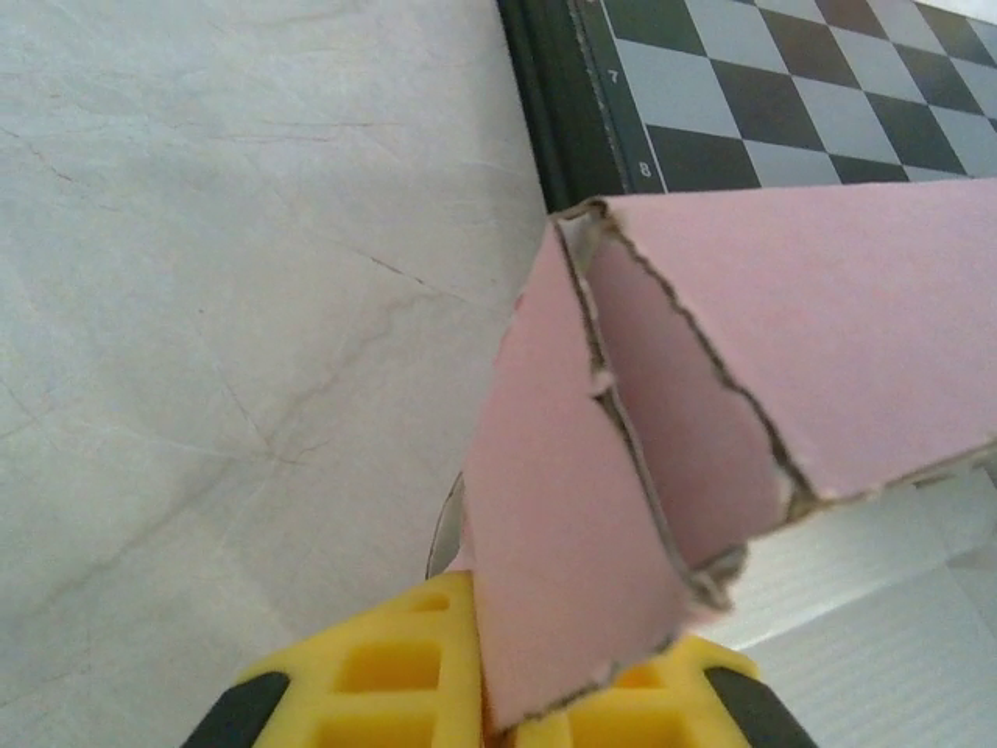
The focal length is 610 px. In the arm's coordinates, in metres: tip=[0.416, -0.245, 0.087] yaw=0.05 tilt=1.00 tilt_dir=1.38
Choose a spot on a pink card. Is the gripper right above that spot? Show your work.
Pink card: at (779, 343)
Going straight down, the gripper lands at: (494, 607)
Gap right in the picture ≈ 0.003 m
Gap up in the picture ≈ 0.012 m
Picture right, in the arm's axes = (cos(yaw), sin(yaw)) = (cos(0.05), sin(0.05)) = (0.999, 0.050)
Picture up, in the arm's axes = (-sin(yaw), cos(yaw)) = (-0.050, 0.999)
Move = gap right * picture right + gap up * picture up = 0.003 * (0.999, 0.050) + 0.012 * (-0.050, 0.999) = (0.002, 0.012) m
Target = tip + move = (0.416, -0.245) + (0.002, 0.012) = (0.418, -0.233) m
Distance to move = sqrt(0.002^2 + 0.012^2) = 0.012 m
Lined up (within 0.02 m)? 0.012 < 0.02, so yes
